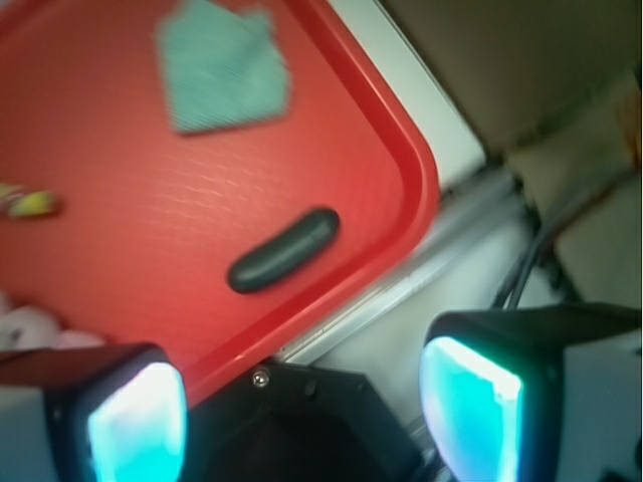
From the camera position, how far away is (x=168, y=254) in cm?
19.4

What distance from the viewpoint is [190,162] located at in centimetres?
19.8

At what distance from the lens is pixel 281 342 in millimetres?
178

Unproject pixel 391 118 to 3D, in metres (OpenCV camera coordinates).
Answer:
(0.050, -0.073, 0.190)

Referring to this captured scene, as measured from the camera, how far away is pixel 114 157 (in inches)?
7.68

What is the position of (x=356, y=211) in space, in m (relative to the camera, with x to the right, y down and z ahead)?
(0.031, -0.021, 0.200)

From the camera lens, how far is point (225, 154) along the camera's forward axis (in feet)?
0.653

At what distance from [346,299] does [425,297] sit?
2.19 inches

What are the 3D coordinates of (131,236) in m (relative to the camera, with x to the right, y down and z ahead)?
(-0.103, -0.005, 0.194)

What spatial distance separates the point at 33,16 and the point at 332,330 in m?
0.288

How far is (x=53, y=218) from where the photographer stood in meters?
0.192

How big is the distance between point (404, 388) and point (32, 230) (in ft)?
0.811

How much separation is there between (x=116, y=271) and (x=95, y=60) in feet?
0.439

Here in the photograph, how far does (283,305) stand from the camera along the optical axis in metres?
0.193

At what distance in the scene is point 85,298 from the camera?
0.623ft

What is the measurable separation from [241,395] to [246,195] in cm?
11.2

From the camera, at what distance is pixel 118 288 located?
191mm

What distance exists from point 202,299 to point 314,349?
0.072 meters
